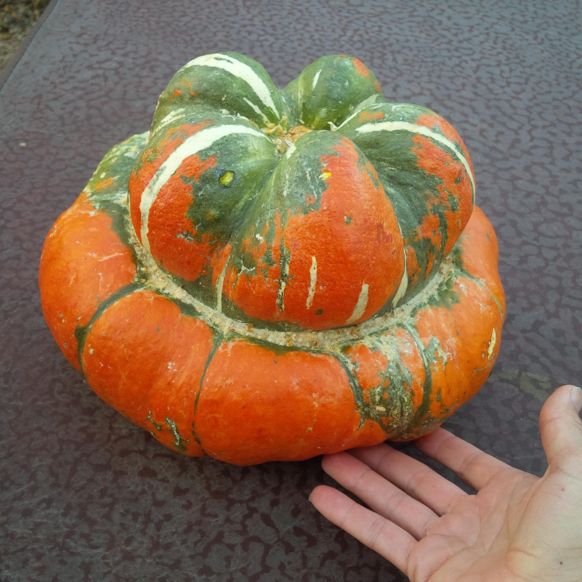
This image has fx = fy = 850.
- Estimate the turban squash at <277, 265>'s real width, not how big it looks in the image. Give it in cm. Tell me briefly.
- The turban squash at <277, 265> is roughly 25.0 cm across.
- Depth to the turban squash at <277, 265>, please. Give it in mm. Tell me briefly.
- In this image, the depth of the turban squash at <277, 265> is roughly 426 mm.
